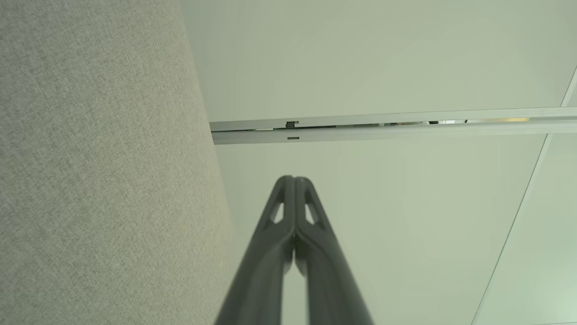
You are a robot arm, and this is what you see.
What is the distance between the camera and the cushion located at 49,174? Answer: About 16.8 centimetres.
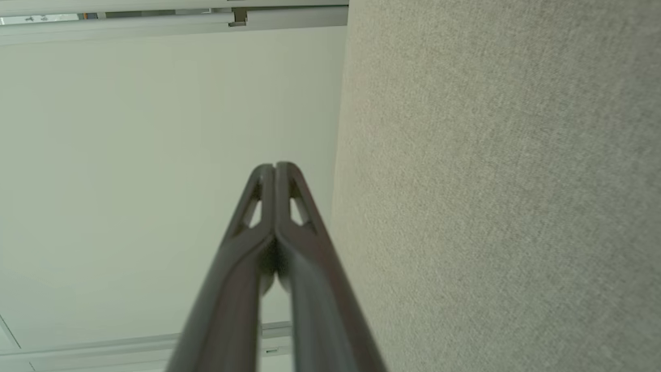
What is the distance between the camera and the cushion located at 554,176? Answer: About 18.4 centimetres.
